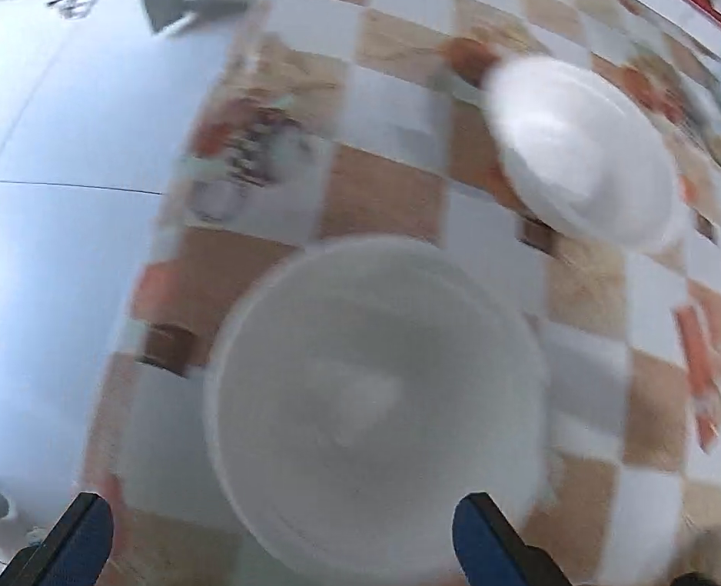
What's the z-distance of the white bowl at x=374, y=409 from the camera, in cm? A rough figure will do. Don't use digits.
Twenty-one centimetres
what is distance of point x=579, y=34 to the camera
(in cm) A rough figure will do. Don't use digits.
Thirty-five centimetres
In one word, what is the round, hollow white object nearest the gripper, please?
Bowl
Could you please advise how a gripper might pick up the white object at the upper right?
Please grip it gently by the rim, with one finger inside and one outside, and keep it level.
Tell me the distance from the camera to point x=80, y=304. (in cm) A rough figure will do. Don't use digits.
Seventy-five centimetres
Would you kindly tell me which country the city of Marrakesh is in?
Morocco
Give me the range from the camera to point x=52, y=45. (in cm) A rough figure will do. Don't use digits.
Ninety-seven centimetres
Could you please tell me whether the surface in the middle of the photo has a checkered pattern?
Yes, it has a pattern of brown and white squares.
